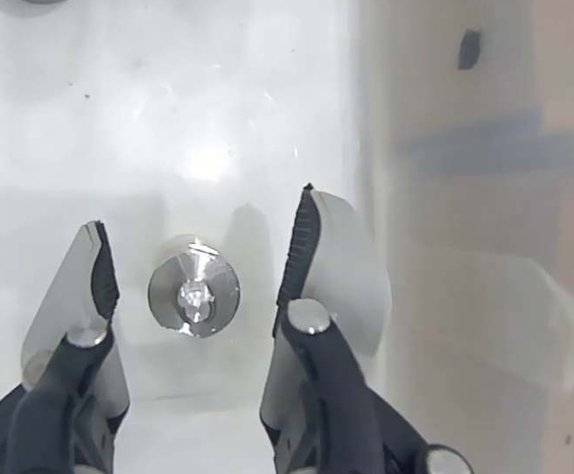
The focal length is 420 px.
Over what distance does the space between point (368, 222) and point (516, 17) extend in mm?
86

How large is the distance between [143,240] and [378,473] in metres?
0.112

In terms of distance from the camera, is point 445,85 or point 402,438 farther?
point 445,85

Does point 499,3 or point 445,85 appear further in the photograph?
point 445,85

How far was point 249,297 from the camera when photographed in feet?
0.533

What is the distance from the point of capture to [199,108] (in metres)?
0.149

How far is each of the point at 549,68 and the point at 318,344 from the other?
0.077 m

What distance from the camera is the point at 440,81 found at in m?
0.128

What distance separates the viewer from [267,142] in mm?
158

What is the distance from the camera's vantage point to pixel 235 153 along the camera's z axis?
0.509 feet

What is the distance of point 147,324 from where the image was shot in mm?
152

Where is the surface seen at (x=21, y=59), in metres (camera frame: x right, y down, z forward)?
(-0.093, -0.063, 0.130)

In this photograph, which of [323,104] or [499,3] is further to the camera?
[323,104]

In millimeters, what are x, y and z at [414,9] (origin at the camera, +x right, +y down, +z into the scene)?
(40, -72, 135)

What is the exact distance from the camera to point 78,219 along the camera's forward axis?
14.1 cm

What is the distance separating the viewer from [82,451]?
65 millimetres

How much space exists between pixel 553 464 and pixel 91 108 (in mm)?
168

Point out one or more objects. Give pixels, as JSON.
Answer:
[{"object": "little silver stud", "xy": [195, 295]}]
